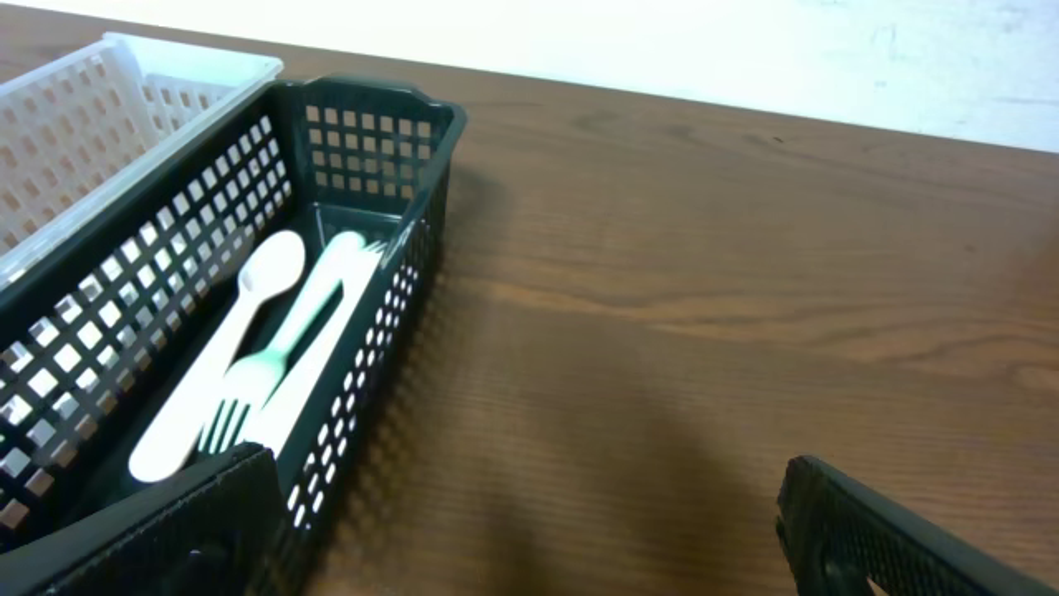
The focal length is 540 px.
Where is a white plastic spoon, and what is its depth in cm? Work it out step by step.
Pixel: (270, 272)
Edges: (140, 481), (294, 234)
Size in the image = √((294 - 140)² + (481 - 234)²) = 291 px
Actual size ≈ 15.8 cm
Depth = focal length × actual size / size in the image = 540 × 15.8 / 291 = 29.3 cm
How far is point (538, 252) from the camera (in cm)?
36.6
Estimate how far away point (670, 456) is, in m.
0.26
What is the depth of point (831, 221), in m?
0.43
